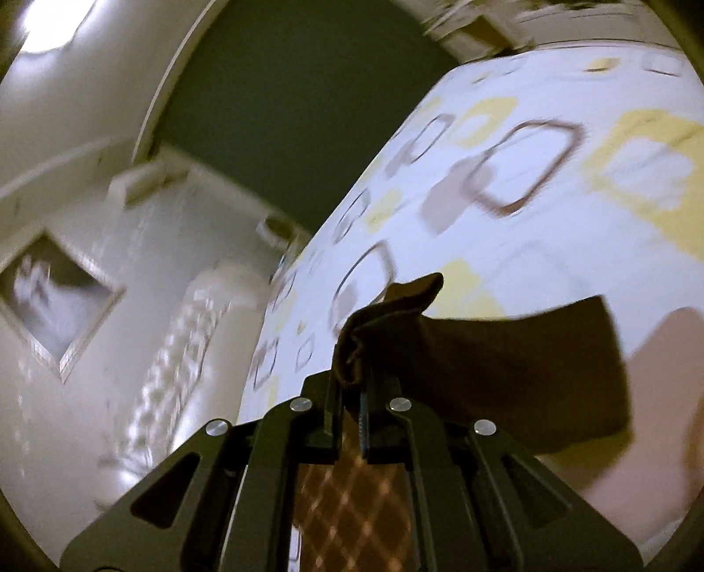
1. What's the camera's distance to the spot at pixel <423, 237>?
56 cm.
2. quick check: the spot at pixel <325, 73> or the spot at pixel <273, 128> closer to cam?
The spot at pixel <325, 73>.
3. Estimate the camera's range to the spot at pixel <224, 393>.
118 cm.
4. Need the farther of the spot at pixel <235, 65> and the spot at pixel <160, 326> from the camera.
The spot at pixel <235, 65>.
